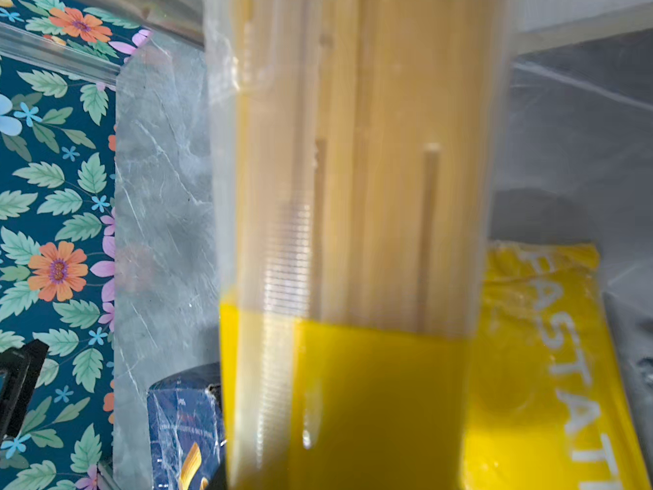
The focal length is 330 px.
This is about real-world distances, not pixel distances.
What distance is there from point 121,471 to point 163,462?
1.166 feet

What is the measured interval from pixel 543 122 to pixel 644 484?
0.154m

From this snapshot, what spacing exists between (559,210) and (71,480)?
0.909 metres

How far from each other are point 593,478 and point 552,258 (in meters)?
0.083

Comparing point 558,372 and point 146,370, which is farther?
point 146,370

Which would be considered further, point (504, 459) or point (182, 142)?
point (182, 142)

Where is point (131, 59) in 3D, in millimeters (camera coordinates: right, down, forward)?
(-363, -322, 583)

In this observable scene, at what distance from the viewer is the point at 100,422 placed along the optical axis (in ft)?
2.275

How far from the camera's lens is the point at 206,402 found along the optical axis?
268mm

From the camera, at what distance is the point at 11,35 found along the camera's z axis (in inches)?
21.67

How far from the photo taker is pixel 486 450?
0.151m

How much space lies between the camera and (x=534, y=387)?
14.7cm

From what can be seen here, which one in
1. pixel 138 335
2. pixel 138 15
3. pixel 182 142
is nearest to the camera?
pixel 138 15

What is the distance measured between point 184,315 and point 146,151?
0.273 metres

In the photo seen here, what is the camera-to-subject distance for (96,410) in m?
0.687

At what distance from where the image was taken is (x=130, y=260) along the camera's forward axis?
0.575 m

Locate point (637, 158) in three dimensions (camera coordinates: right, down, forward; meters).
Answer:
(0.145, -0.038, 0.154)

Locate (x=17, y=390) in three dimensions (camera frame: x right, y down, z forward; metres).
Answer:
(-0.232, 0.101, 0.246)

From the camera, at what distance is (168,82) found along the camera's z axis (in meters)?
0.478

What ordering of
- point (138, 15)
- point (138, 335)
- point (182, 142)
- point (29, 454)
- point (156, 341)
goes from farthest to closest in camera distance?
point (29, 454) > point (138, 335) > point (156, 341) > point (182, 142) > point (138, 15)

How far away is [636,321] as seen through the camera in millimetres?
158

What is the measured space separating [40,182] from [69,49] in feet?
0.806

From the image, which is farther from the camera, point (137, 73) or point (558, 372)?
point (137, 73)
